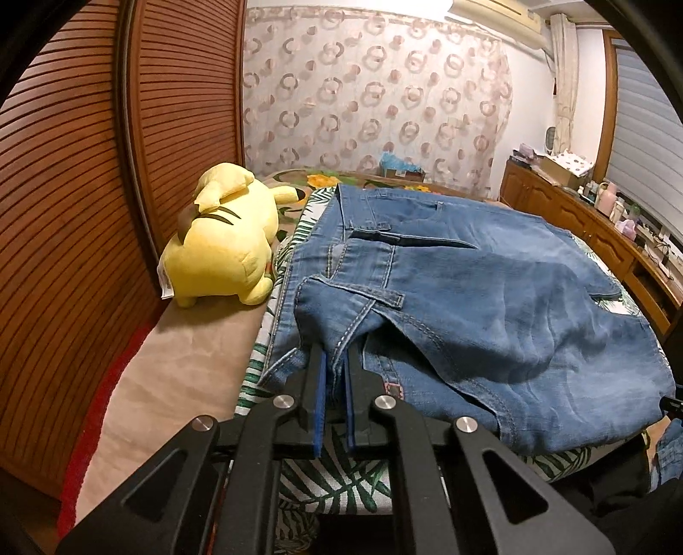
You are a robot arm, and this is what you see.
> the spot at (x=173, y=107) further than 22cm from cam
yep
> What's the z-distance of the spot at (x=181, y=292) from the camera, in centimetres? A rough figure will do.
44cm.
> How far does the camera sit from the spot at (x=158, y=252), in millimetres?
Close to 579mm.
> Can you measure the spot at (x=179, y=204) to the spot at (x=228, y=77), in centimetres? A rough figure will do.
Straight line: 59cm.
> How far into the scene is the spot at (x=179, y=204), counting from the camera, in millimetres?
About 651mm.
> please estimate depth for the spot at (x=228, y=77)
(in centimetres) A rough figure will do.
Maybe 74cm.
